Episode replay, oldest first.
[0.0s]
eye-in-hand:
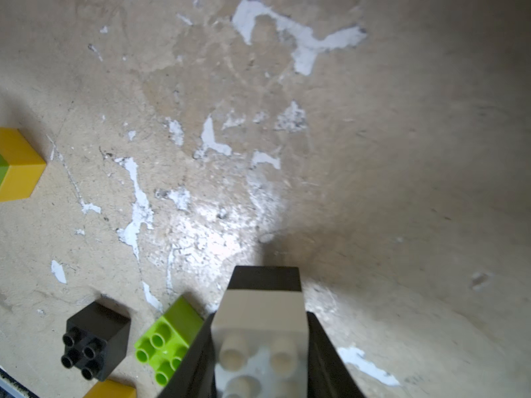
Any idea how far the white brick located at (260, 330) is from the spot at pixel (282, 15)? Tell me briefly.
Best guess: 0.123 meters.
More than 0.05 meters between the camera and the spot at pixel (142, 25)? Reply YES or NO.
YES
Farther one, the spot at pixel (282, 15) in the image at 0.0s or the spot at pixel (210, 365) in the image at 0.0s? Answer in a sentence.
I think the spot at pixel (282, 15) in the image at 0.0s.
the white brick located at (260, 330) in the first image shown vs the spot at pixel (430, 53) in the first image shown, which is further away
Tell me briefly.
The spot at pixel (430, 53) in the first image shown.
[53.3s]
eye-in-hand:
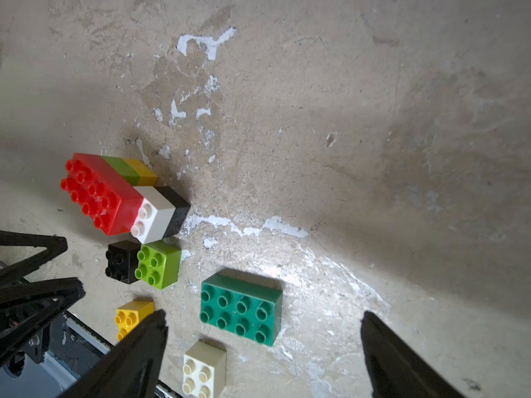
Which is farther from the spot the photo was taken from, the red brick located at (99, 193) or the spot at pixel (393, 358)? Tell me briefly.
Farther: the red brick located at (99, 193)
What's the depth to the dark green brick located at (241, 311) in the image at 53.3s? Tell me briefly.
About 0.165 meters.
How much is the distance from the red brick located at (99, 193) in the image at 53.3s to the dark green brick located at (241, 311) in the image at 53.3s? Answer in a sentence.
I'd say 0.133 meters.
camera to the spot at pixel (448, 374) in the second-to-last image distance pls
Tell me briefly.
Depth: 0.116 meters.
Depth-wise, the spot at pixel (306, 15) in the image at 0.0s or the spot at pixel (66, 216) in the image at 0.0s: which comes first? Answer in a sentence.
That would be the spot at pixel (306, 15) in the image at 0.0s.
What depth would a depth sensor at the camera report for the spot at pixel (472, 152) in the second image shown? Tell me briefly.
0.131 meters.
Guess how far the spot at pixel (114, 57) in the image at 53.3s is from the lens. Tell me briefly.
0.233 meters.
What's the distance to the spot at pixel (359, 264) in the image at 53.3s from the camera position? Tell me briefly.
Looks like 0.155 meters.
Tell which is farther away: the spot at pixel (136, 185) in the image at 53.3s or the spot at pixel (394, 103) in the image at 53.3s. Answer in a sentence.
The spot at pixel (136, 185) in the image at 53.3s is further.
